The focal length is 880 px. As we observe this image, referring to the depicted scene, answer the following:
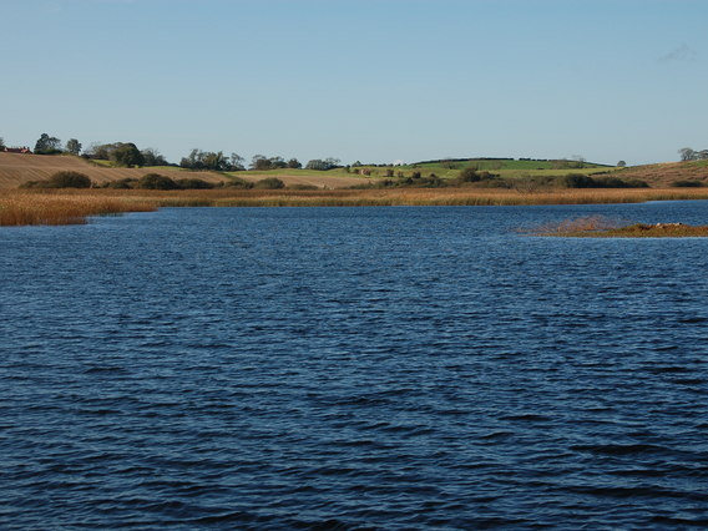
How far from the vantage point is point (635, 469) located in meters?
15.1

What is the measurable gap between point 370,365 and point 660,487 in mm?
9983

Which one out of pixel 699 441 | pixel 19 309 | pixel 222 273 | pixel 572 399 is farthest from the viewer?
pixel 222 273

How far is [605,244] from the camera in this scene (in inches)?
2536

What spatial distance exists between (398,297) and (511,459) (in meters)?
21.8

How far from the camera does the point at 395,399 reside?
774 inches

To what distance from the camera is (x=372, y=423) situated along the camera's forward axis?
1783 centimetres

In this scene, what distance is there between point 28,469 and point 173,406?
4.32 meters

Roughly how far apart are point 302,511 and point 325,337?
14.2 meters

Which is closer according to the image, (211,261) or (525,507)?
(525,507)

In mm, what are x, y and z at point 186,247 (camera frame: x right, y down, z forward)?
(-12683, -1366, 66430)

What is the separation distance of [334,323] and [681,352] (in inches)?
446

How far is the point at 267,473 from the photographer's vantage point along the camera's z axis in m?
15.0

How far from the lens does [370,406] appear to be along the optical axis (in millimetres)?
19030

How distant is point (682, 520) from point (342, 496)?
17.0 feet

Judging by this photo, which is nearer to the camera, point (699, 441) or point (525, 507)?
point (525, 507)

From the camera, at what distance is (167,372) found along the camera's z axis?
22.5 m

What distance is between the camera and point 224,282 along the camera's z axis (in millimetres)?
43246

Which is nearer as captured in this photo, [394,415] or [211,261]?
[394,415]

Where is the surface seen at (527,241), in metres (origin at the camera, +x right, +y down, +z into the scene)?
(13.90, -1.94, 70.07)

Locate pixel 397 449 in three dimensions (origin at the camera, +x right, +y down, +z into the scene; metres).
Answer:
(0.79, 3.40, 16.22)

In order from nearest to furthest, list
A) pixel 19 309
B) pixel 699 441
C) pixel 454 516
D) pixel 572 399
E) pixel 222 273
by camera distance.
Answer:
pixel 454 516 → pixel 699 441 → pixel 572 399 → pixel 19 309 → pixel 222 273

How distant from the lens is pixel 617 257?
54.2 metres
